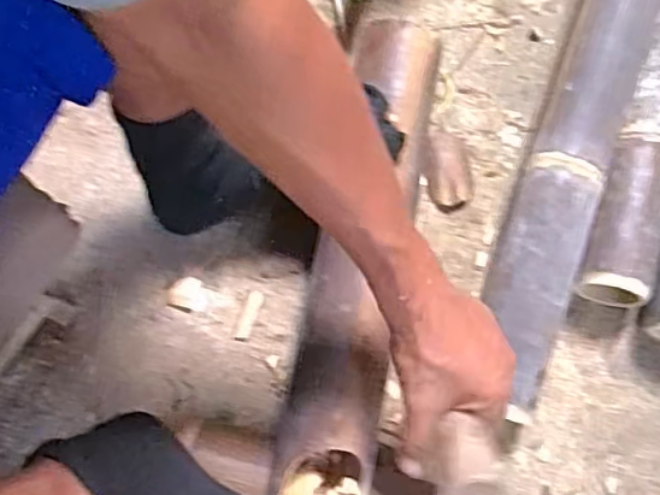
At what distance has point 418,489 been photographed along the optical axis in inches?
22.73

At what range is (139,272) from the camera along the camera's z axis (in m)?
0.658

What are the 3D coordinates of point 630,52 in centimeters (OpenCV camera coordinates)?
(27.0, -17.5, 60.2)

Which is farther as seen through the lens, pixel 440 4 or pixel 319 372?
pixel 440 4

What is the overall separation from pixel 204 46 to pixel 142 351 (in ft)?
1.262

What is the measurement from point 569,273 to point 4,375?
519 mm

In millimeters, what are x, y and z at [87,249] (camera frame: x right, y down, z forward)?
(-231, 3, 665)

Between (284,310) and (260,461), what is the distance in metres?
0.150

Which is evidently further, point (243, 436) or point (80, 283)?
point (80, 283)

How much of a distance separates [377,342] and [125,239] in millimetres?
278

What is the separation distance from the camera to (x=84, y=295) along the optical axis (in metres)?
0.654

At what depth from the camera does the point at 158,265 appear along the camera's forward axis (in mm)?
659

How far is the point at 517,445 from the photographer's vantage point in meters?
0.625

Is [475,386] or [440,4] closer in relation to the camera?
[475,386]

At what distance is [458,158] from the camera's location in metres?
0.670

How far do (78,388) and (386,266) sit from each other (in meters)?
0.370

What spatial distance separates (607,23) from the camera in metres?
0.608

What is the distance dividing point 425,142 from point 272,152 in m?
0.321

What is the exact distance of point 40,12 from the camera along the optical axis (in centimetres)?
39.5

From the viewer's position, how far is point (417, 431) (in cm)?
46.5

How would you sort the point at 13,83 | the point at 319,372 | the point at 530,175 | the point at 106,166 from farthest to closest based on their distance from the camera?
the point at 106,166 → the point at 530,175 → the point at 319,372 → the point at 13,83

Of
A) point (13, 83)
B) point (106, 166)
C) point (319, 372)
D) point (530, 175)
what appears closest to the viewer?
point (13, 83)

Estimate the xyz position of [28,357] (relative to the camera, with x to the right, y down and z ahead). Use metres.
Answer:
(-0.279, 0.102, 0.646)
